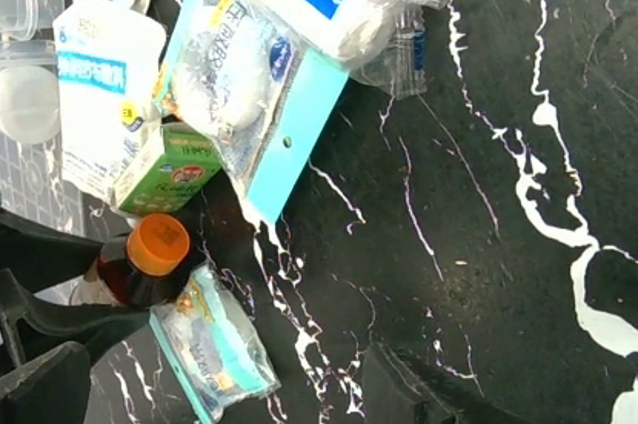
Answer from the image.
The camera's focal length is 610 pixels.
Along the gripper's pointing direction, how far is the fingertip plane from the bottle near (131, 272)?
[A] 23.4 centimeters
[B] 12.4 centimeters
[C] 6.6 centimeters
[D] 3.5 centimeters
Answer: B
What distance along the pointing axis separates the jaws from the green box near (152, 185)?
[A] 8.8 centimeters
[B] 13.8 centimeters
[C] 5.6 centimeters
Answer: B
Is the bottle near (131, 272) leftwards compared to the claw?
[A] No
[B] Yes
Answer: B
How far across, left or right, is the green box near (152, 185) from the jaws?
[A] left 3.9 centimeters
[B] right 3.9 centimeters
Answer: A
